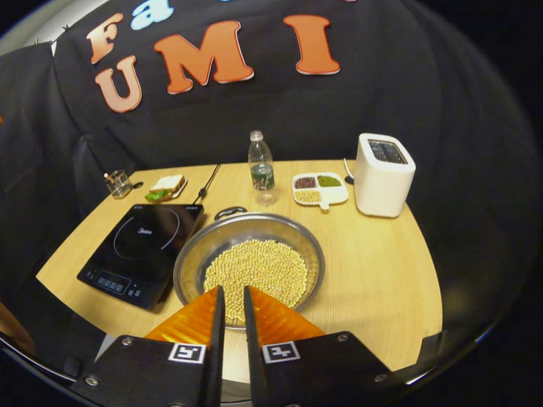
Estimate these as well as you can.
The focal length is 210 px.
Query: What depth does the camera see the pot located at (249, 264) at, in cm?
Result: 38 centimeters
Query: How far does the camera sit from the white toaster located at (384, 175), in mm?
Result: 411 millimeters
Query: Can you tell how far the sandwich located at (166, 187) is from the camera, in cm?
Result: 64 centimeters
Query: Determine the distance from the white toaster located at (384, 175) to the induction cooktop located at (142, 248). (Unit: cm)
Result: 57 centimeters
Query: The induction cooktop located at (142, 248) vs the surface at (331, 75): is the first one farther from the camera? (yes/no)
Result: No
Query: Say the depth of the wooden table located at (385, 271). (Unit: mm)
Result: 372 millimeters
